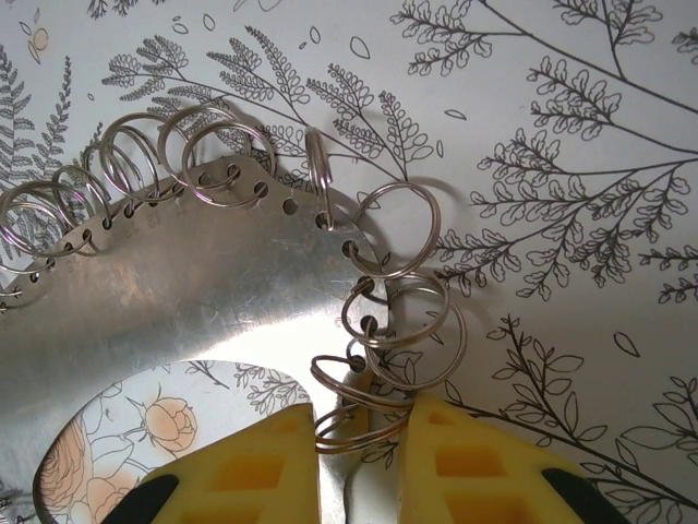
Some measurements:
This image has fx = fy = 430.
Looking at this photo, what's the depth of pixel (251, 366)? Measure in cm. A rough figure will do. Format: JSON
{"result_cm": 11}
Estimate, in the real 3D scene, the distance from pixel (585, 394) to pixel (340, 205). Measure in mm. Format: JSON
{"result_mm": 66}
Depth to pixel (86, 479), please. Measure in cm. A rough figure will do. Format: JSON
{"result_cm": 14}
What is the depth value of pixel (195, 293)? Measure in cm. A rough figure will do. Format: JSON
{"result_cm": 12}
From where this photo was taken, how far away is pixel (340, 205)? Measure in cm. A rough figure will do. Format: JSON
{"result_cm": 10}
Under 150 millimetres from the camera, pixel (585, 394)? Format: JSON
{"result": true}
